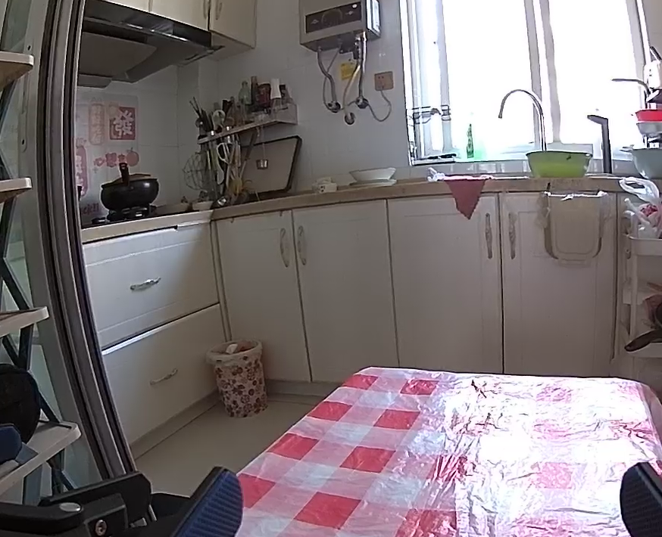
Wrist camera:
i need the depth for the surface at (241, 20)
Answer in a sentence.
The camera's distance to the surface at (241, 20) comes out to 2161 mm.
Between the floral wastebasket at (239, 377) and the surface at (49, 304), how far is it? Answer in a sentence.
As the crow flies, the surface at (49, 304) to the floral wastebasket at (239, 377) is 1132 mm.
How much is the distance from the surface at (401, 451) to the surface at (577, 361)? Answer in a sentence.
The real-world distance between the surface at (401, 451) and the surface at (577, 361) is approximately 1047 mm.
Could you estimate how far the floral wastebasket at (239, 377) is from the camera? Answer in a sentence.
Along the camera's viewing axis, the floral wastebasket at (239, 377) is 1711 mm out.
